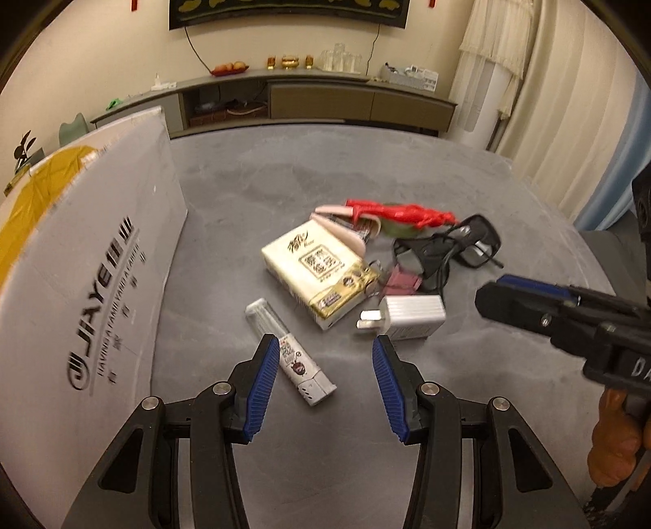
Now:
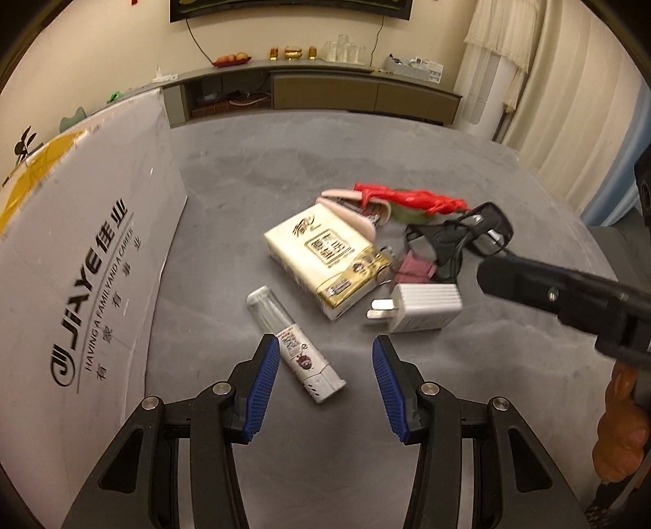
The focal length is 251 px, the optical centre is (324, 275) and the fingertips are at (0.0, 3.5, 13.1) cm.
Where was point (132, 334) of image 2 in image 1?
[139, 342]
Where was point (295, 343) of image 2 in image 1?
[290, 350]
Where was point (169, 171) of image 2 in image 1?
[171, 188]
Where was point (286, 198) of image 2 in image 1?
[282, 213]
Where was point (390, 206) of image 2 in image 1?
[380, 221]
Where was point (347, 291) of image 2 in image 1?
[337, 304]
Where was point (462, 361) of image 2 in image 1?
[448, 368]
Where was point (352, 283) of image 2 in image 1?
[342, 296]
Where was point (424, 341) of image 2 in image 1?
[411, 348]
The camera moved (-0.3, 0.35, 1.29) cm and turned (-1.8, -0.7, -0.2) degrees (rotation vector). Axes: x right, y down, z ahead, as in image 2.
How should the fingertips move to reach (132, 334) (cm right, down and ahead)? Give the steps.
Same point in image 1: (139, 342)
Lens distortion: large, but it has little effect on this depth
Corrected for the turn = (139, 342) rotated by (1.8, 0.7, 0.2) degrees = (145, 332)
Disparity in x = 145 - 132 = 13 px
Pixels from centre = 145 - 324 = -179 px
Depth = (focal length * move right - pixels from centre * move ahead) / disparity = (251 * (-0.3) - (-179) * 1.29) / 13 = (-75.3 - (-230.91)) / 13 = 155.61 / 13 = 12.0 cm
Right of the camera ~ -12.1 cm
Down from the camera ~ 3.7 cm
From the fingertips = (right, down, depth) - fingertips = (-12.1, 3.7, 12.0) - (0.0, 3.5, 13.1) = (-12.1, 0.2, -1.1) cm
Between the fingers? no
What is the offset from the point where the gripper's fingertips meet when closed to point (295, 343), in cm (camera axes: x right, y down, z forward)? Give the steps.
Same point in image 1: (290, 350)
Lens distortion: small
Corrected for the turn = (290, 350) rotated by (1.8, 0.7, 0.2) degrees = (293, 341)
Disparity in x = 293 - 295 = -2 px, too small to triangulate
Depth by eye ~ 14.0 cm
Right of the camera = (x - centre x) * depth / focal length = (295 - 324) * 14.0 / 251 = -1.6 cm
Down from the camera = (y - centre y) * depth / focal length = (343 - 275) * 14.0 / 251 = 3.8 cm
From the fingertips = (right, down, depth) - fingertips = (-1.6, 3.8, 14.0) - (0.0, 3.5, 13.1) = (-1.6, 0.3, 0.9) cm
Between the fingers? maybe
